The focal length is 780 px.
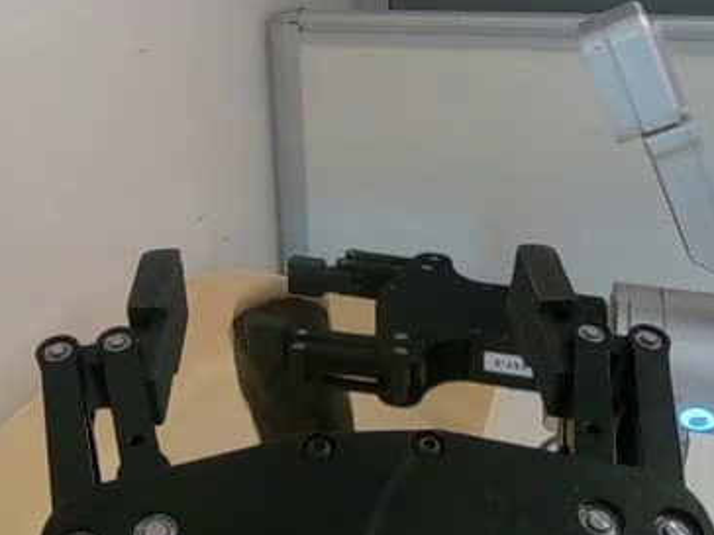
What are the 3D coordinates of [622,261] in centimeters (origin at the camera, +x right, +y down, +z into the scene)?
(26.8, -0.7, 78.5)

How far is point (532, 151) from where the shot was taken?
76.1 cm

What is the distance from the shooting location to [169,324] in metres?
0.175

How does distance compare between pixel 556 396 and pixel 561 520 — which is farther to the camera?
pixel 556 396

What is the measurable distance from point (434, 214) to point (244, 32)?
10.79 inches

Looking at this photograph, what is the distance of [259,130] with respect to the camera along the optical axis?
0.816 meters

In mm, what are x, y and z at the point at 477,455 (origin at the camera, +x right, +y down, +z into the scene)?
(20, 31, 132)

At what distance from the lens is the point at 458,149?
784 millimetres

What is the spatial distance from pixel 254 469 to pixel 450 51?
0.662 meters

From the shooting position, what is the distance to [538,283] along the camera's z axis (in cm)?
17.5

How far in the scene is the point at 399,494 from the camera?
0.413 feet

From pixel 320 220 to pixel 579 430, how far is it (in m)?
0.734

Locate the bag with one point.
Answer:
(281, 371)

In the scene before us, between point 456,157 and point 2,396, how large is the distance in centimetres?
47.5

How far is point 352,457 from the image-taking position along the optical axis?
0.432 ft

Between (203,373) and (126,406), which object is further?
(203,373)

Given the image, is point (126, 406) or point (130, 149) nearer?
point (126, 406)

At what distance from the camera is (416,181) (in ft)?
2.671
